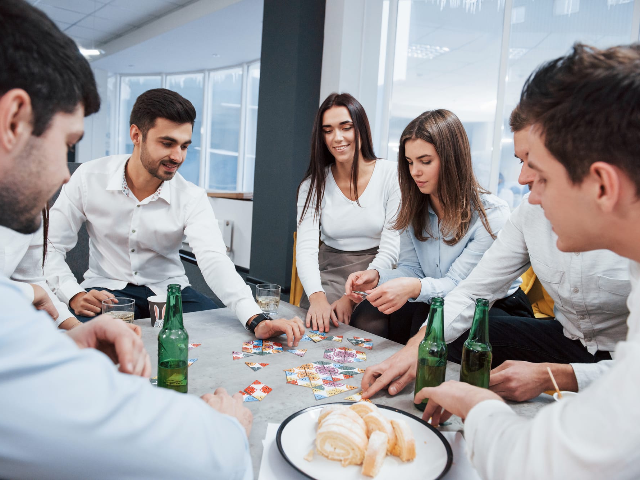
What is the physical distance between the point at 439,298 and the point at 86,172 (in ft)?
6.55

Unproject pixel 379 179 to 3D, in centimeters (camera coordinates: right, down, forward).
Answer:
(34, -34, 278)

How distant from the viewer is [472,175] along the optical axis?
2.26 meters

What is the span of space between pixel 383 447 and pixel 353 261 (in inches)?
73.5

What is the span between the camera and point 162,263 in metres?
2.52

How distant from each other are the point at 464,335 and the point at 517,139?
804mm

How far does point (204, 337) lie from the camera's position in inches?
59.5

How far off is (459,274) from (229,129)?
7.64m

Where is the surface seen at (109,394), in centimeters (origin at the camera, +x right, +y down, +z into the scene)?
(-26, 19, 59)

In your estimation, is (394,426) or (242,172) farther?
(242,172)

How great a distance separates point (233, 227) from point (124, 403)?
5.41m

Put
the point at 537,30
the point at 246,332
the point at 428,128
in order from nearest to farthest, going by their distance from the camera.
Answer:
the point at 246,332, the point at 428,128, the point at 537,30

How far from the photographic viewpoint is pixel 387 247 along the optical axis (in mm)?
2566

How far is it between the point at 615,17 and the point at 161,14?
20.6ft

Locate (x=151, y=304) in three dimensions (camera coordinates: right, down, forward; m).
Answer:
(-0.54, 0.20, 1.54)

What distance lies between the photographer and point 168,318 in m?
1.11

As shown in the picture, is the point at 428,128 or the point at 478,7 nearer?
the point at 428,128

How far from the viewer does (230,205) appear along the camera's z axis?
5.96 metres

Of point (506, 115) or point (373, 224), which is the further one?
point (506, 115)

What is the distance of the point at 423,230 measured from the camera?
238cm

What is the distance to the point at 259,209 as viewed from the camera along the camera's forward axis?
15.7 feet

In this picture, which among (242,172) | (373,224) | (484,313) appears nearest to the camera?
(484,313)

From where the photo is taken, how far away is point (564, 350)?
5.62 feet
